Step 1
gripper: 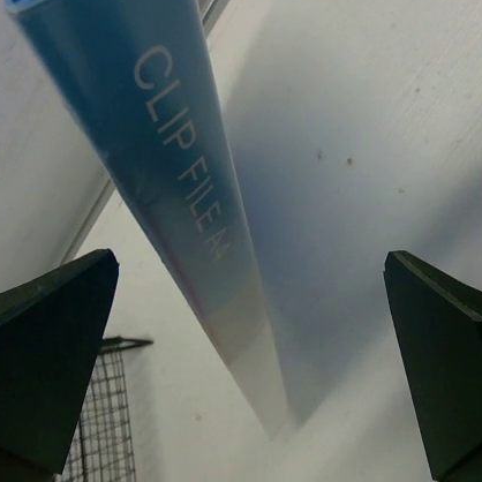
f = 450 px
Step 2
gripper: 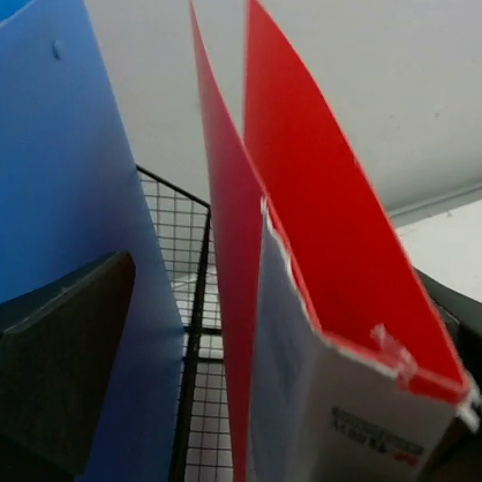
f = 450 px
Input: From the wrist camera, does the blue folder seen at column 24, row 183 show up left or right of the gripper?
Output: left
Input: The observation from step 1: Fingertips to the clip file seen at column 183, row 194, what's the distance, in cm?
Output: about 3.9 centimeters
